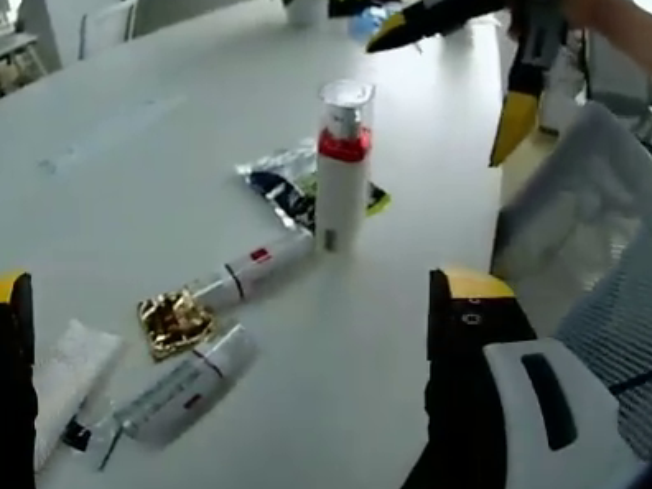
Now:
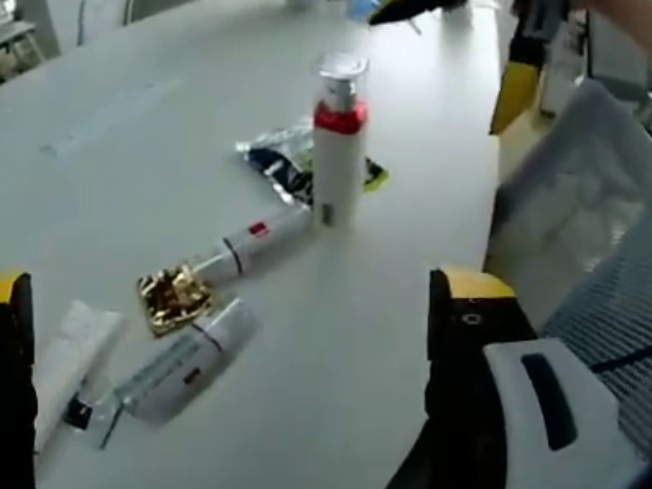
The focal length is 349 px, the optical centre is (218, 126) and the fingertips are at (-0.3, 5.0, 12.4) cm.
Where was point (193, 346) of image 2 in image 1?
[194, 372]
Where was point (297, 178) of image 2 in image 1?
[299, 202]
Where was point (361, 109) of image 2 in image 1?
[365, 137]
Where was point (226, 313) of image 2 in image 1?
[227, 339]
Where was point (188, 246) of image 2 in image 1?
[189, 269]
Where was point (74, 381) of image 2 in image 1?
[73, 403]
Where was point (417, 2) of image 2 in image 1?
[415, 28]
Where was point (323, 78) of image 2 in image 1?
[327, 105]
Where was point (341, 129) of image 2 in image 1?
[345, 157]
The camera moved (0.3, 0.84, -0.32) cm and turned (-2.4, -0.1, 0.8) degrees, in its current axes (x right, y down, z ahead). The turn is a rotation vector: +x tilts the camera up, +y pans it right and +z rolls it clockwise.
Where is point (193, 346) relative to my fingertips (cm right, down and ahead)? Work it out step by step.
Same point in image 1: (194, 372)
Lens distortion: too large to triangulate
Depth by eye ≈ 20.8 cm
Right of the camera ≈ -1.7 cm
Down from the camera ≈ 15.3 cm
From the fingertips = (right, down, depth) - fingertips = (-1.7, 15.3, 20.8) - (-0.3, 5.0, 12.4) = (-1.4, 10.3, 8.4) cm
Would closing now pinch that exact spot? no
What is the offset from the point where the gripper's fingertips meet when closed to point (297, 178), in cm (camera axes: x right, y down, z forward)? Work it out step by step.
Same point in image 1: (299, 202)
Lens distortion: small
Corrected for the turn = (299, 202) rotated by (2.4, 0.1, -0.8) degrees = (300, 186)
Disparity in y = 186 - 178 = 8 px, too small to triangulate
Depth by eye ≈ 37.7 cm
Right of the camera ≈ 8.8 cm
Down from the camera ≈ 5.8 cm
From the fingertips = (right, down, depth) - fingertips = (8.8, 5.8, 37.7) - (-0.3, 5.0, 12.4) = (9.1, 0.8, 25.3) cm
Would closing now pinch that exact spot? no
